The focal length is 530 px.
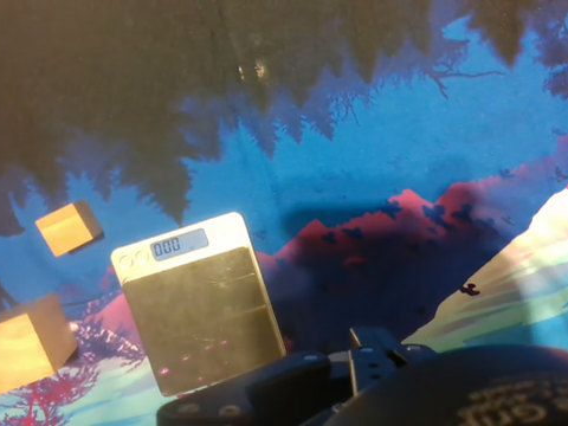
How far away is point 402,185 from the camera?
1.382ft

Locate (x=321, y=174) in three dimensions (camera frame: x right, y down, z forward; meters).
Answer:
(0.029, -0.030, 0.416)

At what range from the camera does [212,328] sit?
1.376ft

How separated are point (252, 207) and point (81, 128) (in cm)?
14.2

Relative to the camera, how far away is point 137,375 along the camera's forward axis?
1.425 feet

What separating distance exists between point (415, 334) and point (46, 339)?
0.285m

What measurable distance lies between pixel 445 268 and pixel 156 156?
0.245 meters

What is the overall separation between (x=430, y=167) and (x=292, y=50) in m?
0.139

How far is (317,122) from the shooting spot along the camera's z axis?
1.345ft

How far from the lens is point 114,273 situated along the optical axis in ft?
1.378

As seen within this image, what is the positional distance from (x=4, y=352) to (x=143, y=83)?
21.6 cm

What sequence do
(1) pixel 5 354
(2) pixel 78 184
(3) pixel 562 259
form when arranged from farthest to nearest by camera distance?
(3) pixel 562 259 → (2) pixel 78 184 → (1) pixel 5 354

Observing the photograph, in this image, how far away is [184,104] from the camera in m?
0.404

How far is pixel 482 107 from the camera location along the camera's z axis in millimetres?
414

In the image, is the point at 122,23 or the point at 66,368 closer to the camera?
the point at 122,23

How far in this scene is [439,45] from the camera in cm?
40.5

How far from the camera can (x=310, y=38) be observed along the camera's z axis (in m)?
0.400

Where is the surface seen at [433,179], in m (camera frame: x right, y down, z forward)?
(0.118, -0.026, 0.421)

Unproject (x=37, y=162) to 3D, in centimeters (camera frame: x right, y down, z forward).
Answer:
(-18.7, -3.8, 40.5)

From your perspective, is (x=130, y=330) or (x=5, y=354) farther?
(x=130, y=330)

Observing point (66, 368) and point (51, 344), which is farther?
point (66, 368)

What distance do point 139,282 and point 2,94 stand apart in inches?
6.74

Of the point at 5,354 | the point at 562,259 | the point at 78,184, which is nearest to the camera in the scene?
the point at 5,354
